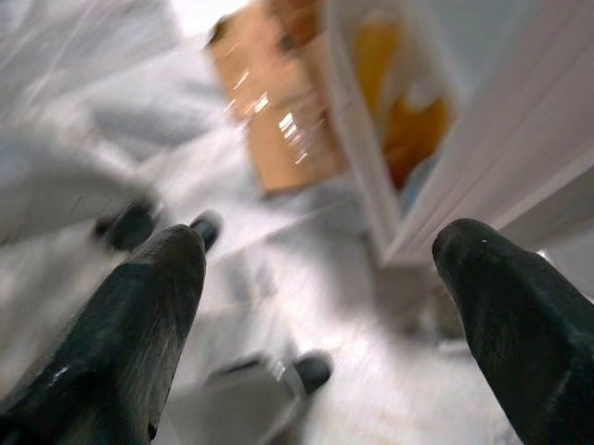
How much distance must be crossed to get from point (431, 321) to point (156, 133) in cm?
77.3

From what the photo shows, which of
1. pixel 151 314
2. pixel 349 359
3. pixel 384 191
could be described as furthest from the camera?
pixel 349 359

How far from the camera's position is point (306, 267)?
2.581 feet

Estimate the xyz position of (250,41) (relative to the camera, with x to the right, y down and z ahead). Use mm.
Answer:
(-125, -471, 999)

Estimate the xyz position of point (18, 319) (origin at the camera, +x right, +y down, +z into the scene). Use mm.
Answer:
(-659, 243, 880)

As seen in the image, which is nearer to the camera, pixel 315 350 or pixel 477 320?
pixel 477 320

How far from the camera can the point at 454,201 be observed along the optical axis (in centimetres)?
27.1

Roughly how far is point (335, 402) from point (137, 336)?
71.9cm

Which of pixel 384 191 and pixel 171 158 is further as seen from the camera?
pixel 171 158

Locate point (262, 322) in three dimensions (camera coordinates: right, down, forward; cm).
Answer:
(-7.0, 21.3, 75.8)

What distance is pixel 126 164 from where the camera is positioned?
924mm

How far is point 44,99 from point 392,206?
1036mm

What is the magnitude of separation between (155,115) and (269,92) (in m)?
0.300

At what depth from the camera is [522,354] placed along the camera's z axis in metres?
0.068

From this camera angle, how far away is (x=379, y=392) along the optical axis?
0.690 m

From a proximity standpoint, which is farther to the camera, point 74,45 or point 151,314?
point 74,45

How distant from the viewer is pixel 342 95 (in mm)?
535

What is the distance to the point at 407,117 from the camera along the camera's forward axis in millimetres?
392

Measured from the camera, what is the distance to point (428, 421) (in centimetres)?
66.7

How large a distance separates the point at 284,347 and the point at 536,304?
718 mm

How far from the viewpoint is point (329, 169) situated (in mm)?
858

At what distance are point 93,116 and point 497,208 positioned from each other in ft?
3.344

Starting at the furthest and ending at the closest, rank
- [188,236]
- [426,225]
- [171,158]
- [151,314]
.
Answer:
[171,158] → [426,225] → [188,236] → [151,314]
